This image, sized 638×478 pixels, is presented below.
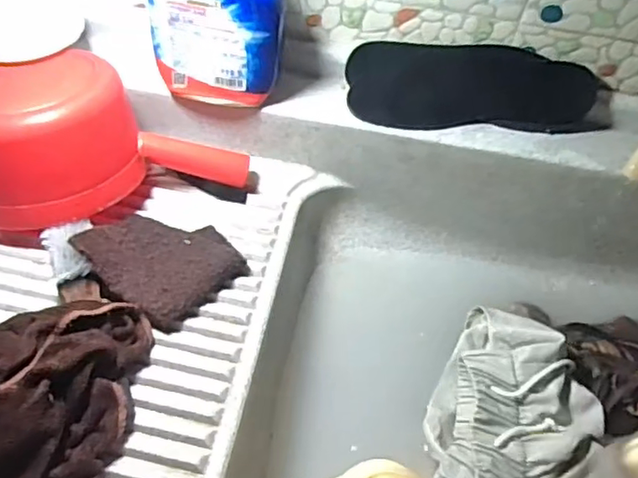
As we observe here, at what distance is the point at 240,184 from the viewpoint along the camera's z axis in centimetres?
59.6

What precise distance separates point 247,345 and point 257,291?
56 mm

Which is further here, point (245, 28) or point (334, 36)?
point (334, 36)

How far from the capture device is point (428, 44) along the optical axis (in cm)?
60.0

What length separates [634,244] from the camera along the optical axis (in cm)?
64.2

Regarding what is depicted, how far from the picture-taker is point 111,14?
62.1 cm

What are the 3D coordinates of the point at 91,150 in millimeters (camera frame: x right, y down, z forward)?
(-200, -78, 505)

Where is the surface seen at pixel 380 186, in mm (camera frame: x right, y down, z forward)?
(66, -57, 642)

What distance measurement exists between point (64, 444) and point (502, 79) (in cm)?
51.3

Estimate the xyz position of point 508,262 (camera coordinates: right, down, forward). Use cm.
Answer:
(21.6, 2.6, 68.9)

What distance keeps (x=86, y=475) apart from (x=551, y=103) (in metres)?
0.528

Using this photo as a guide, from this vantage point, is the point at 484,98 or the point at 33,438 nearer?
the point at 33,438

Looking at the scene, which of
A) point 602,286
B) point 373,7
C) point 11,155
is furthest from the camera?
point 602,286

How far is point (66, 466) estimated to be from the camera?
381mm

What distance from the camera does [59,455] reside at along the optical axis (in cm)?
38.9

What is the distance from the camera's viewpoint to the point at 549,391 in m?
0.559

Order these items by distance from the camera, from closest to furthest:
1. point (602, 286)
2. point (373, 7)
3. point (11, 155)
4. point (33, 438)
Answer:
point (33, 438)
point (11, 155)
point (373, 7)
point (602, 286)

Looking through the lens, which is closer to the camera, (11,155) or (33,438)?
(33,438)

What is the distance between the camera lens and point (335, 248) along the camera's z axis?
0.682 metres

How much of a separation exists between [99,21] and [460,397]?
540mm

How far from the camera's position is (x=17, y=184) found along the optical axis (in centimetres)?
48.6

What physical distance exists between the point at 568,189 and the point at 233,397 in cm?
39.1

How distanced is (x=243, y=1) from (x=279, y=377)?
1.149ft
